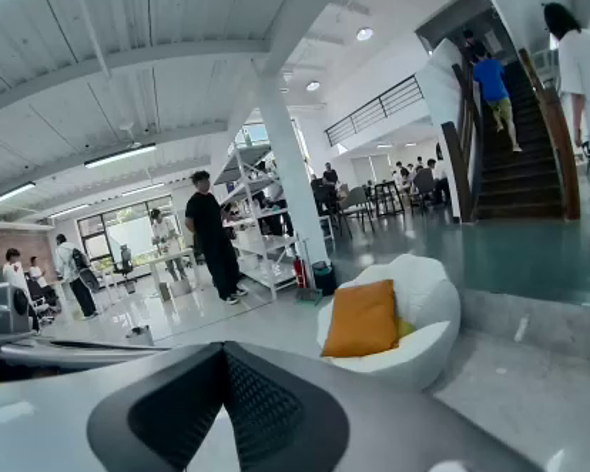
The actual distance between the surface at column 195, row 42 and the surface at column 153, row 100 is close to 1.09 m.
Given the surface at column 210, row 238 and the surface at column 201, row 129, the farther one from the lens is the surface at column 201, row 129.
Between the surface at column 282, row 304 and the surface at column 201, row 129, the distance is 3.20 m.
